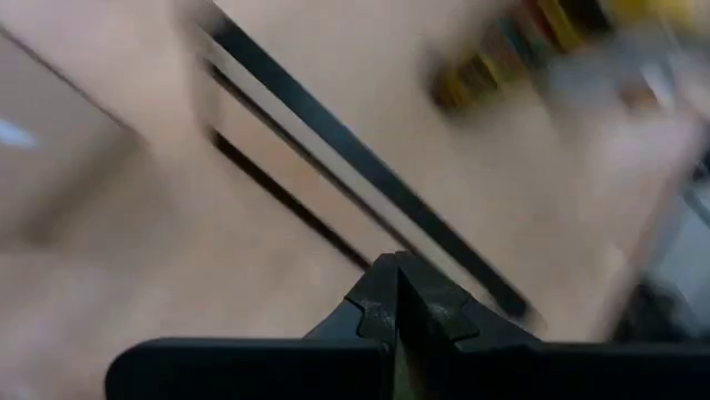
range point 311,307 to point 239,153 (millimetres) ... 149
Euclidean point 185,220–point 222,130 (millimetres) ... 80
point 646,175 vs point 311,307 nearer ... point 311,307
distance point 225,309 to point 646,175 (millimetres) ... 552
lens-to-point 225,309 distance (millimetres) ... 298
measured depth of point 222,130 (millimetres) ... 301
